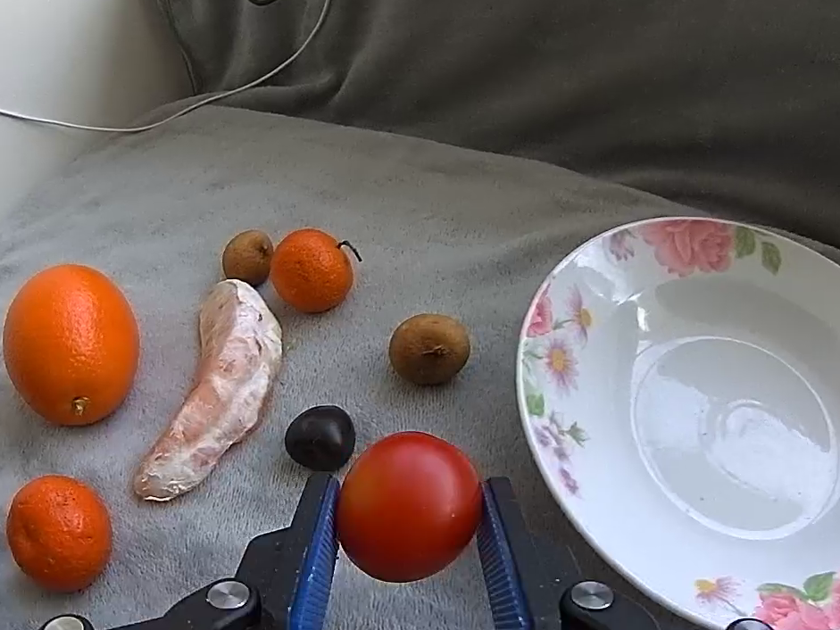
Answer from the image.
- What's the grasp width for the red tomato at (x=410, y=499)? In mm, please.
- Somewhere near 29 mm.
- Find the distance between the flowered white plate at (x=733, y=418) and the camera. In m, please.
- 0.179 m, roughly.
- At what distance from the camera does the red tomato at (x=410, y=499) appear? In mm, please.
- Roughly 106 mm.
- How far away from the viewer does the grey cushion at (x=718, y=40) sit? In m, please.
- Looks like 0.221 m.
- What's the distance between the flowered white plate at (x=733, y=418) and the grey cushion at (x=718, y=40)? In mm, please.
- The distance is about 199 mm.
